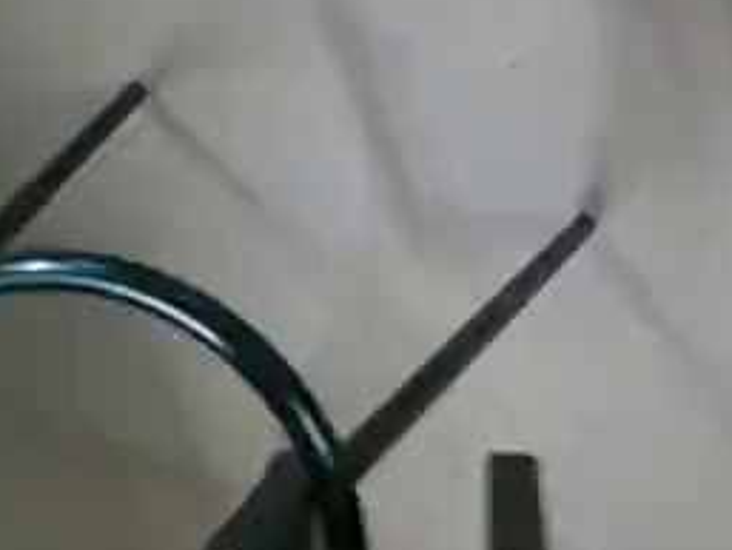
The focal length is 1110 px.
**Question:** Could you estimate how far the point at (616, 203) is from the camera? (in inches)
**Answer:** Approximately 10.0 inches

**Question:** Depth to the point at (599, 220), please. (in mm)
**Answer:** Approximately 256 millimeters

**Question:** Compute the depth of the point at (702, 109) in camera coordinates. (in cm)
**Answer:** Approximately 24.2 centimeters

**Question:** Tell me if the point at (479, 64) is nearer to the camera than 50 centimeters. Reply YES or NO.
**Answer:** YES

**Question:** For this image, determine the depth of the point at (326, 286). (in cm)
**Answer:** Approximately 27.8 centimeters

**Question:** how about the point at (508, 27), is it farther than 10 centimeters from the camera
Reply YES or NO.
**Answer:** YES

